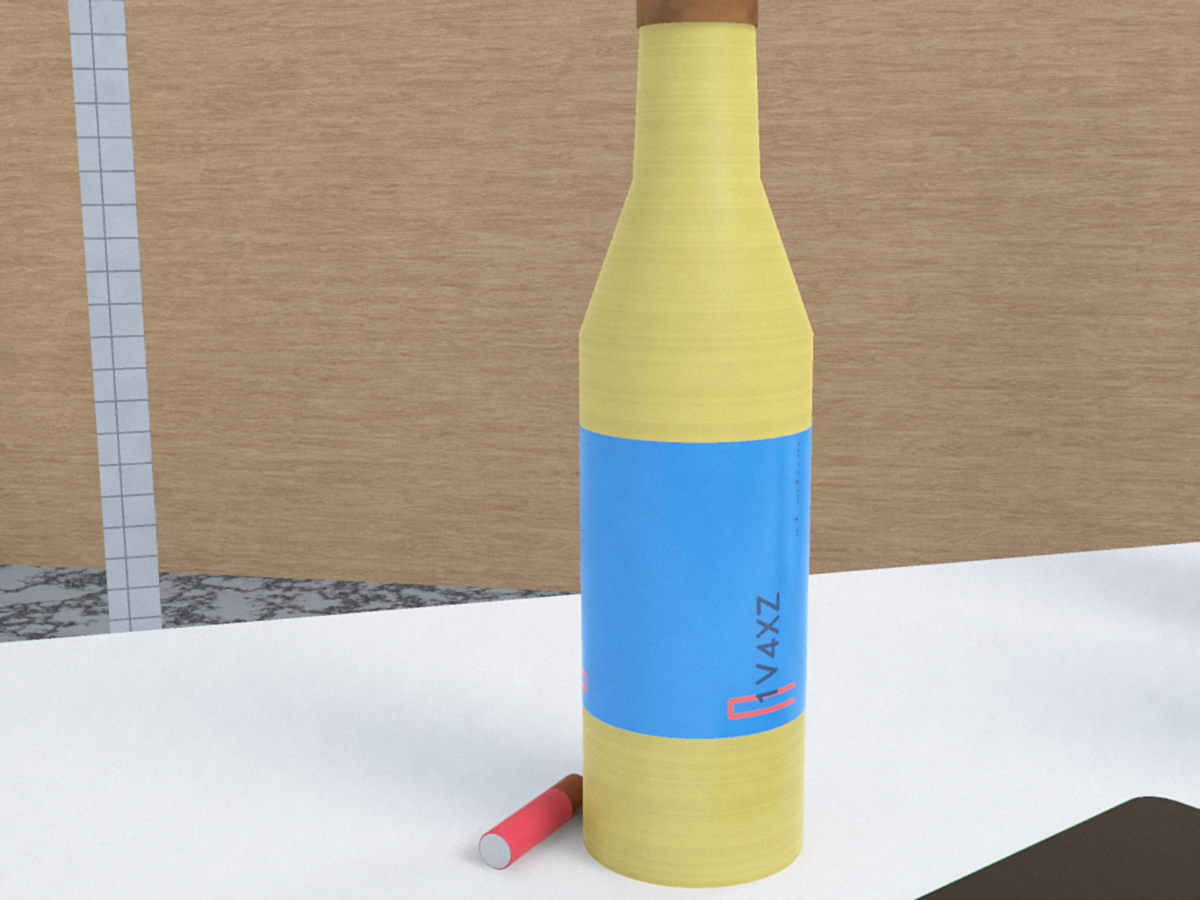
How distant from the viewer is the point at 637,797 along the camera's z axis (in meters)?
0.385

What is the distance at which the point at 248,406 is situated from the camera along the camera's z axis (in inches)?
140.55

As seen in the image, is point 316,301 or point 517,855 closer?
point 517,855

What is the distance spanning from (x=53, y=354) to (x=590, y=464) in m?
3.523

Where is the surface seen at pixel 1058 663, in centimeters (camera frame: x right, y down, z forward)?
(16.9, 7.9, 55.7)

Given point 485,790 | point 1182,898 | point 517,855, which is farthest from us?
point 485,790

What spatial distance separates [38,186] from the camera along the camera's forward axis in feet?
11.719

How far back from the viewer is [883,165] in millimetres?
3194

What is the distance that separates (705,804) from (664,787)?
0.011 m

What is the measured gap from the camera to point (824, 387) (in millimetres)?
3302

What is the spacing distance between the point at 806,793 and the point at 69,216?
345.3cm

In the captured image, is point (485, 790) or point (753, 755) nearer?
point (753, 755)

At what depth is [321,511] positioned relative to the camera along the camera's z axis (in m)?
3.583

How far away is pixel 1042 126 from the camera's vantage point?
3119 mm

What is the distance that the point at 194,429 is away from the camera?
3.607 m

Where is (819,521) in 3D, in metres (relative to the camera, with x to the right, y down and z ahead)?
(0.487, 0.158, 3.357)

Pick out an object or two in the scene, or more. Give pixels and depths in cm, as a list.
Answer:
- bottle [695,483]: 36.5 cm

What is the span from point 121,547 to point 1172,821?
7.406 feet
